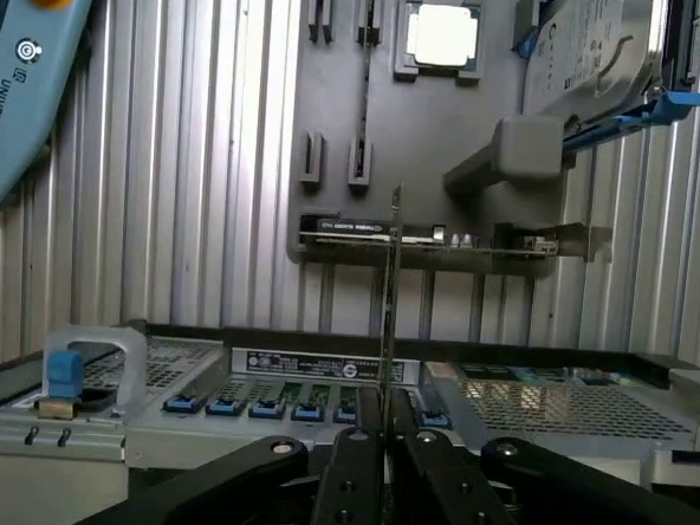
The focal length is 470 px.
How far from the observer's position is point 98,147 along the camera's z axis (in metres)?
0.361

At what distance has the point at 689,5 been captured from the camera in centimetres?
20.6

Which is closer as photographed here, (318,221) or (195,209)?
(318,221)

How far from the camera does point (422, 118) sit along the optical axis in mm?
354

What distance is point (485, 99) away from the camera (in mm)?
354

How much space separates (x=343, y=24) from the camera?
35.1 cm

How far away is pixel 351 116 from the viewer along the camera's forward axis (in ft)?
1.159

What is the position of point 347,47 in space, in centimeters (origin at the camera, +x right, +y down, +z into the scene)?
(-0.2, -16.1, 35.2)

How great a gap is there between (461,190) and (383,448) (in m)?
0.264

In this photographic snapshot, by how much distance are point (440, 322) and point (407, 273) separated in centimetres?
4.7

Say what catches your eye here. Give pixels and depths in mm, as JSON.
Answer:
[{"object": "blue pendant", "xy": [15, 77], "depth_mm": 323}]

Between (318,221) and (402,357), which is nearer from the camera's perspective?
(318,221)

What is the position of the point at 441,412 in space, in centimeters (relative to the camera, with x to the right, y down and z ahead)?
(5.0, 8.1, 25.1)

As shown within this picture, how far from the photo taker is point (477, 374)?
324 mm

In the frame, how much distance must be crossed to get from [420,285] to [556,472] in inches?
10.85

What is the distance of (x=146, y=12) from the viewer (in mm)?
358

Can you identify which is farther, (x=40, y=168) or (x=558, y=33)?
(x=40, y=168)

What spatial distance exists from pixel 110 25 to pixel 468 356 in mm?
377
